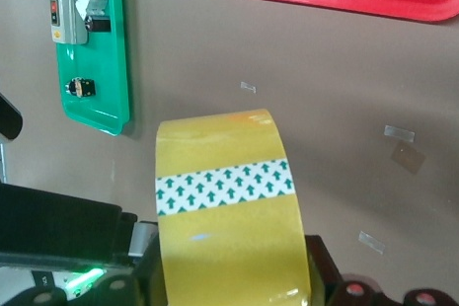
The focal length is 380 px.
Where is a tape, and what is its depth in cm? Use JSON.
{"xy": [226, 241], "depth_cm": 13.2}
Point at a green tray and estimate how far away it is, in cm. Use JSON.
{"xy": [114, 107], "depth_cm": 76.0}
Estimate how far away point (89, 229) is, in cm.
23.1
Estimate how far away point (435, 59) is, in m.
0.350
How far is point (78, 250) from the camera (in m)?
0.224
